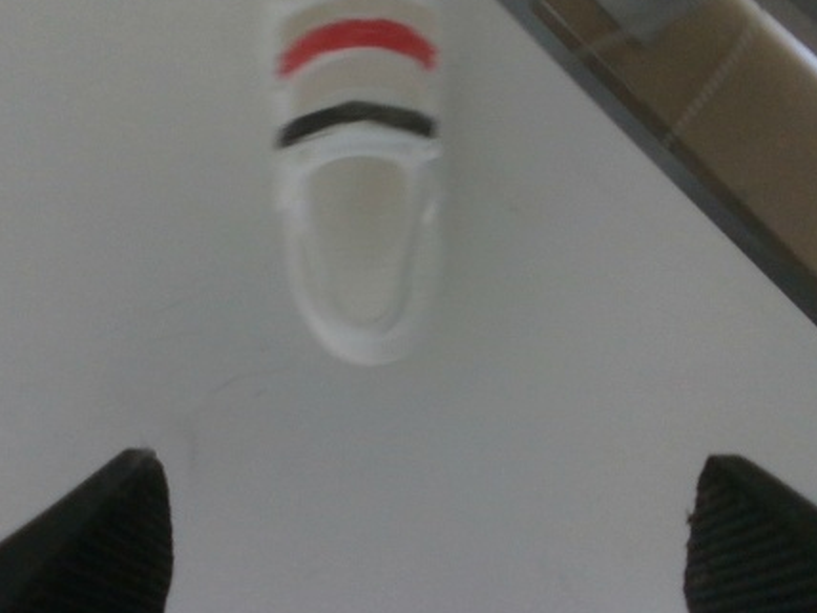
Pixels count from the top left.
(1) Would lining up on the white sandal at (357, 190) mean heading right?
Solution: no
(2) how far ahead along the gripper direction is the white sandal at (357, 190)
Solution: 109 mm
